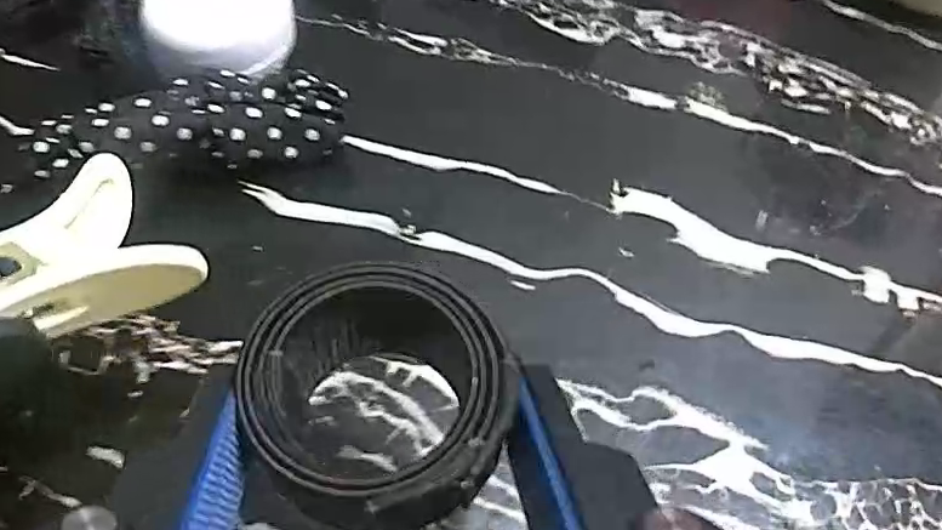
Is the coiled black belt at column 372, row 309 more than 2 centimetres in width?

yep

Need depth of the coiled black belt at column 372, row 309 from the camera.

In camera coordinates, the coiled black belt at column 372, row 309 has a depth of 12.3 centimetres.

